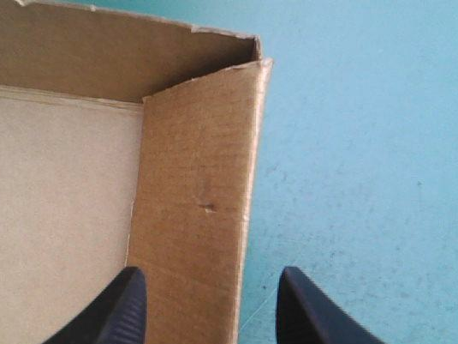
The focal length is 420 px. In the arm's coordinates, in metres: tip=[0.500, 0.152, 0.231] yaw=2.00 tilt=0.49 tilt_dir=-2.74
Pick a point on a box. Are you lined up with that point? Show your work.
Box: at (96, 130)
Spot straight below the gripper: (206, 282)
Gap right in the image: about -0.069 m
Gap up in the image: about 0.084 m
Image right, in the arm's axes = (cos(yaw), sin(yaw)) = (cos(2.00), sin(2.00)) = (-0.416, 0.909)
Image up, in the arm's axes = (-sin(yaw), cos(yaw)) = (-0.909, -0.416)
Move = gap right * image right + gap up * image up = -0.069 * (-0.416, 0.909) + 0.084 * (-0.909, -0.416) = (-0.048, -0.098) m
Target = tip + move = (0.500, 0.152) + (-0.048, -0.098) = (0.452, 0.054) m
Length of the move = sqrt((-0.048)^2 + (-0.098)^2) = 0.109 m
Lined up (within 0.02 m)? 0.109 >= 0.02, so no
